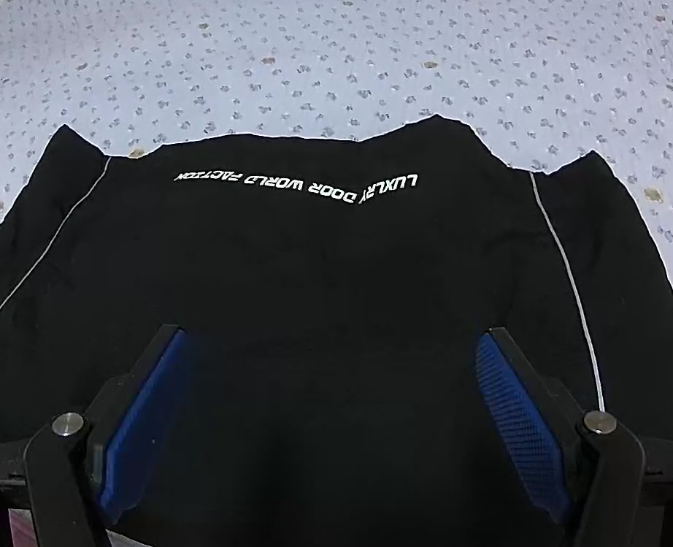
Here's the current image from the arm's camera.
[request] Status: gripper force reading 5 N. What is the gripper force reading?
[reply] 5 N
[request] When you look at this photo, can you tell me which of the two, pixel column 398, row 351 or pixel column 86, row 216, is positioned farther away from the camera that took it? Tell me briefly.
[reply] Pixel column 86, row 216 lies farther out.
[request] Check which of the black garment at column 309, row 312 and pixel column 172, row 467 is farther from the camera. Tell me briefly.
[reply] I'd go with the black garment at column 309, row 312.
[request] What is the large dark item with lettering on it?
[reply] A black garment
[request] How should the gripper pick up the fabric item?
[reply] Pinch a fold or edge gently
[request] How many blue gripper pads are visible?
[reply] There are two blue gripper pads.
